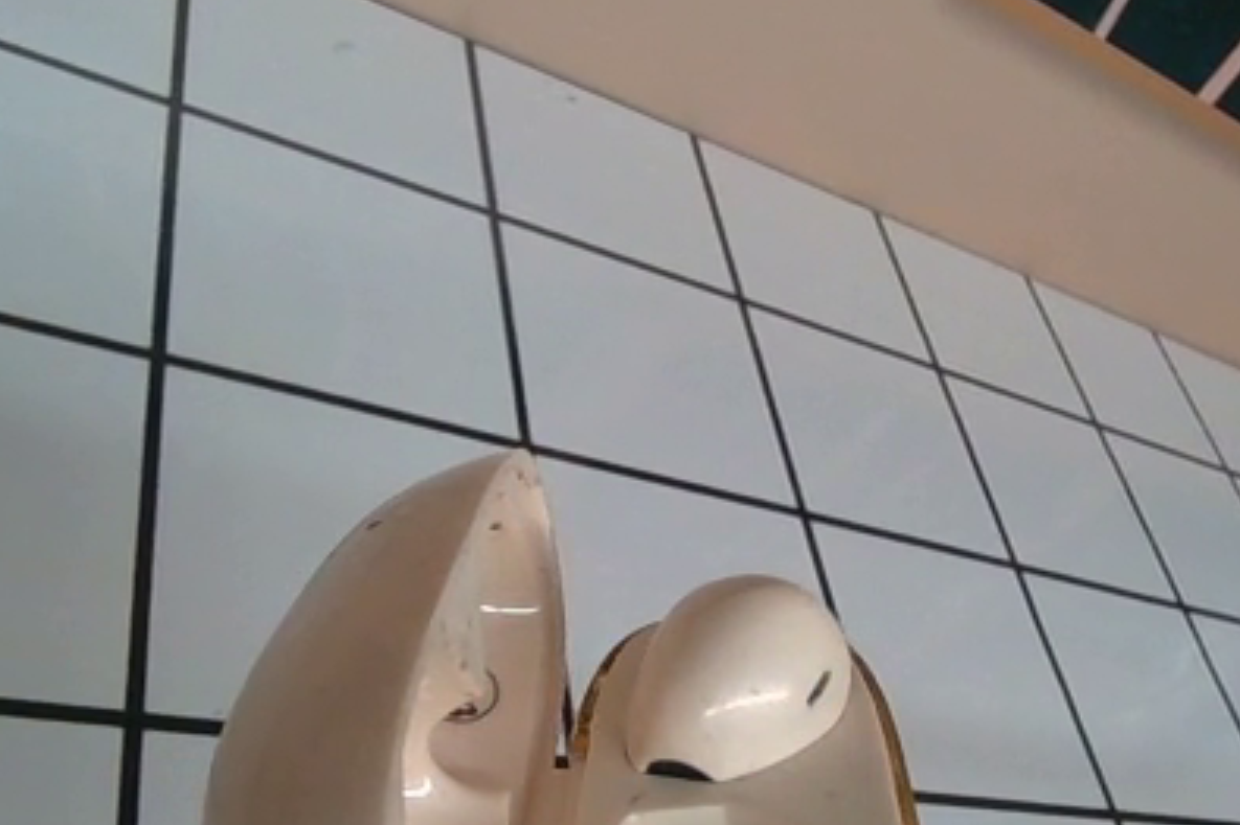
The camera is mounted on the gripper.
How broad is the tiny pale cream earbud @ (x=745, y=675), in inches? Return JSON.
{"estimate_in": 0.6}
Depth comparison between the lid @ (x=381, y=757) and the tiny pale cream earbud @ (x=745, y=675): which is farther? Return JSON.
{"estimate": "tiny pale cream earbud"}
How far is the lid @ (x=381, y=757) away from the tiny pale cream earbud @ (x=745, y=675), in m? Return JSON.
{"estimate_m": 0.032}
